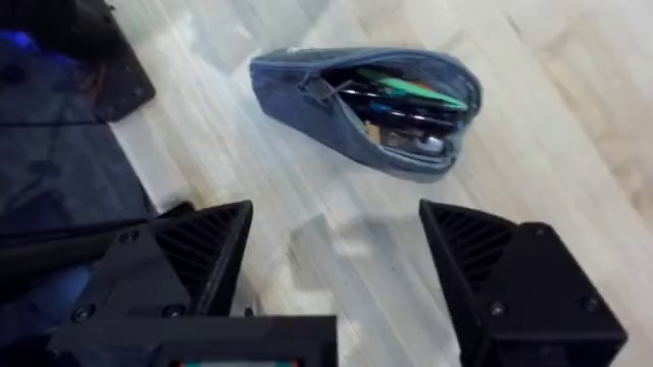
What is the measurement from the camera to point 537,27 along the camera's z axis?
15.64 inches

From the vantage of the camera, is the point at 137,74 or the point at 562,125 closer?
the point at 562,125

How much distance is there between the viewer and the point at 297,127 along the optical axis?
410 mm

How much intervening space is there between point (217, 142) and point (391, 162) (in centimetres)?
21.1

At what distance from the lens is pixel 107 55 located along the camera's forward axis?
43.9 cm

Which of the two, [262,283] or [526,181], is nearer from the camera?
[526,181]

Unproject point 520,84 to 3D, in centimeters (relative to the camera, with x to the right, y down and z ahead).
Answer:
(20.3, -10.1, 39.9)

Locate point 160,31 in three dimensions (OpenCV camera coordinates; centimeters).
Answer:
(-20.3, -17.7, 44.5)

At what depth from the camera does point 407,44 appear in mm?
413

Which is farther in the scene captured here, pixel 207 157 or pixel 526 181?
pixel 207 157

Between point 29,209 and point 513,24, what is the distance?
1688 millimetres

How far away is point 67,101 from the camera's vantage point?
1398 mm

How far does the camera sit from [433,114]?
36.5 centimetres

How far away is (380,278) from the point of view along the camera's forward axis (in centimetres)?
41.2

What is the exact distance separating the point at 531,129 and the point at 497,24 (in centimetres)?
11.9

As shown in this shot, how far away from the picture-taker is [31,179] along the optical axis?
1409 mm

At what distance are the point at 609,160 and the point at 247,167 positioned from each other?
389 millimetres
